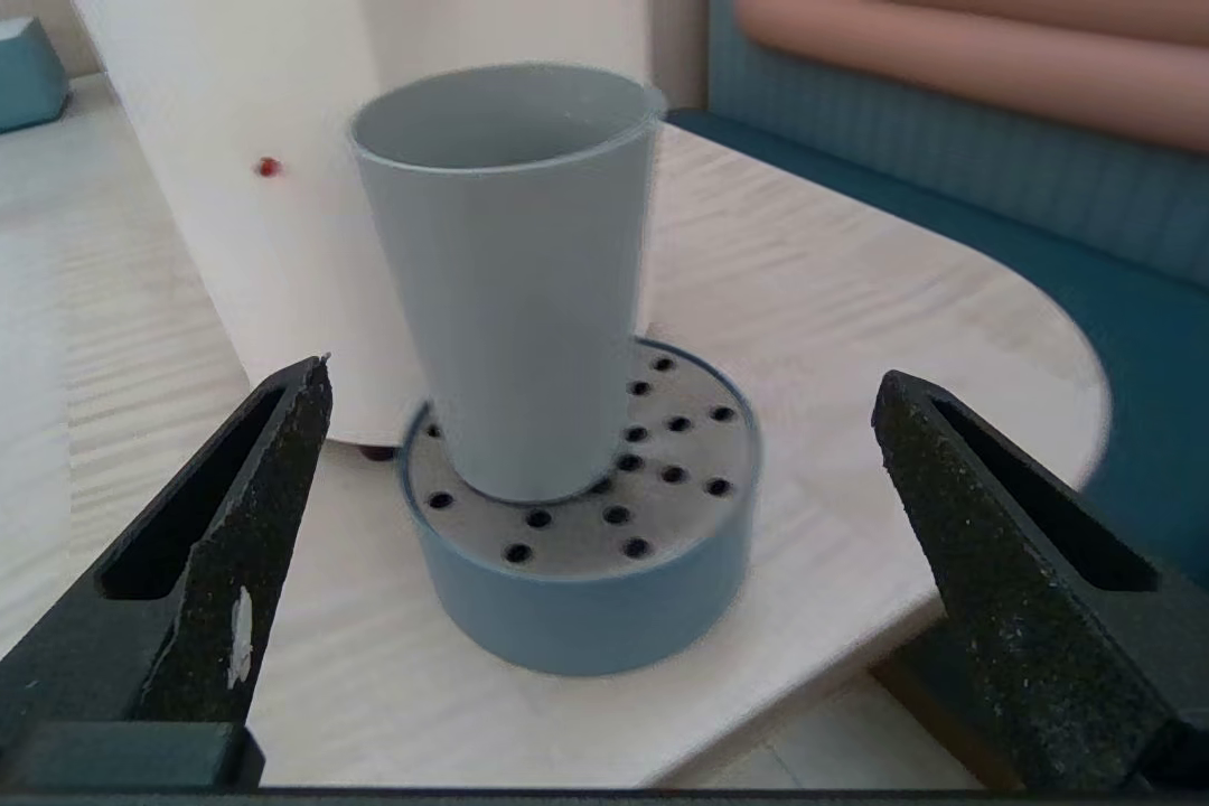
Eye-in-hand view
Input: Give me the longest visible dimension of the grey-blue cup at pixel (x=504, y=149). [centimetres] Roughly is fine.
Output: Maybe 12 centimetres.
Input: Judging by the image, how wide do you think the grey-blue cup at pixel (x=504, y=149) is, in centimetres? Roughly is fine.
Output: Probably around 6 centimetres.
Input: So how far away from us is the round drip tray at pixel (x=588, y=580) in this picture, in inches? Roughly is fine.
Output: Close to 8 inches.
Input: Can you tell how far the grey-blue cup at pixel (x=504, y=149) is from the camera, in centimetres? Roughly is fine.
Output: The camera is 21 centimetres from the grey-blue cup at pixel (x=504, y=149).
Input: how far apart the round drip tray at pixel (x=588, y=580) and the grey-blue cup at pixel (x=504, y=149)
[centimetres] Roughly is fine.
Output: It comes to 13 centimetres.
